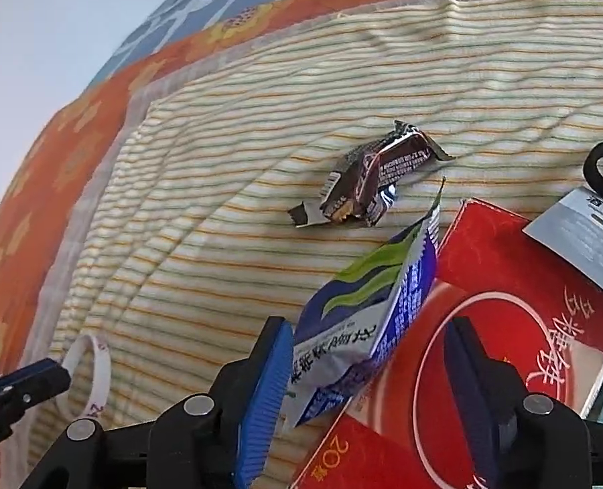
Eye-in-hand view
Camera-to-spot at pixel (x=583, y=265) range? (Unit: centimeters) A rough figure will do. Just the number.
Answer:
12
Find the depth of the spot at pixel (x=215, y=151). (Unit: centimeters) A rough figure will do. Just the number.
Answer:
29
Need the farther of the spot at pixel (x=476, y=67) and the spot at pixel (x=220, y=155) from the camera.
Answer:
spot at pixel (x=220, y=155)
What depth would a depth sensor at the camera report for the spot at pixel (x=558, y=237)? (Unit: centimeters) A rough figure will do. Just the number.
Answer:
13
